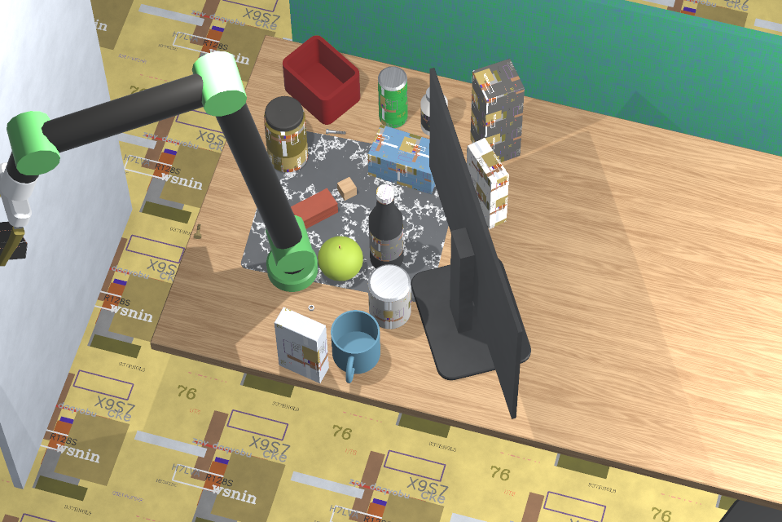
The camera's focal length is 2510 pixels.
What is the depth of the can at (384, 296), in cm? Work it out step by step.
Physical span ≈ 7.2 cm
Edges: (368, 297), (410, 296)
Apparent span = sqrt((410 - 368)^2 + (297 - 296)^2) = 42 px
Distance from the camera = focal length * physical span / apparent span = 2510 * 7.2 / 42 = 430.3 cm
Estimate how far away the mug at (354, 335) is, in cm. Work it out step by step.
Physical span ≈ 11.1 cm
Edges: (353, 310), (358, 373)
Apparent span = sqrt((358 - 353)^2 + (373 - 310)^2) = 63 px
Distance from the camera = focal length * physical span / apparent span = 2510 * 11.1 / 63 = 442.2 cm
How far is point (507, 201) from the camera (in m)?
4.47
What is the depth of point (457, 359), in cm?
438.6
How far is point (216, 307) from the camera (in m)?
4.45
